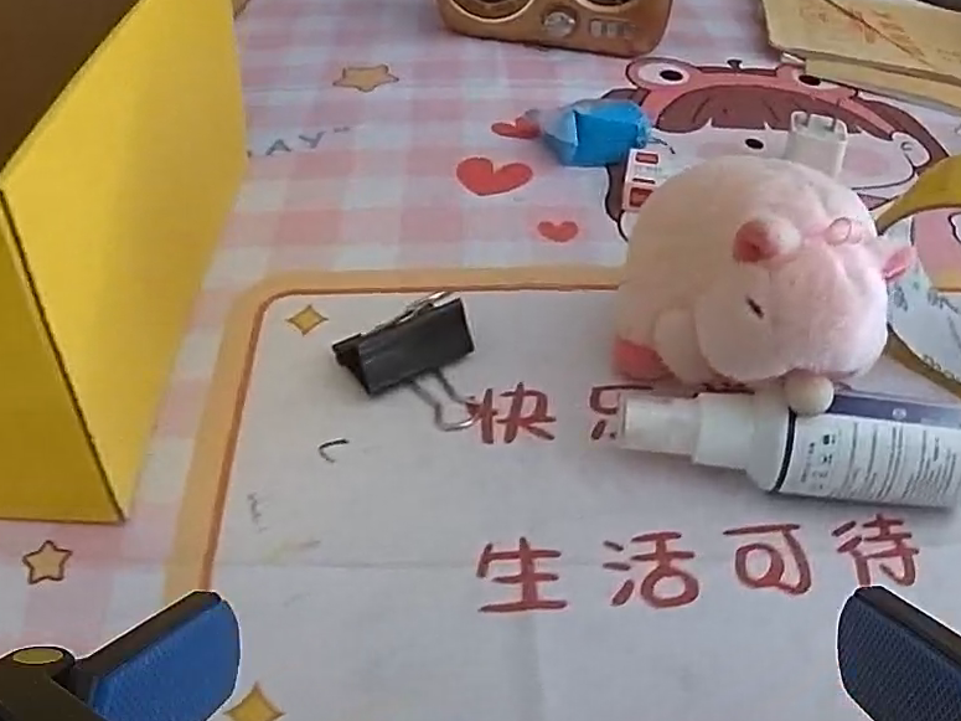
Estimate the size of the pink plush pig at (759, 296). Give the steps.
Real size ≈ 6.7 cm
Opposite edges: (742, 383), (788, 161)
Size in pixels = √((788 − 742)² + (383 − 161)²) = 227 px
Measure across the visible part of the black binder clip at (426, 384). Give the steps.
Real size ≈ 4.2 cm
Opposite edges: (393, 318), (451, 431)
Size in pixels = √((451 − 393)² + (431 − 318)²) = 127 px
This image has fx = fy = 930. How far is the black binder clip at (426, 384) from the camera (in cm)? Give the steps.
Depth = focal length × real size / size in pixels = 930 × 4.2 / 127 = 30.8 cm
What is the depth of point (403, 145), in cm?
42.5
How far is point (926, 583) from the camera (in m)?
0.26
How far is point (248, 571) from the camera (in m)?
0.25
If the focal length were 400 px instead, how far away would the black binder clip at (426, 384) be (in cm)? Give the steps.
Depth = focal length × real size / size in pixels = 400 × 4.2 / 127 = 13.2 cm
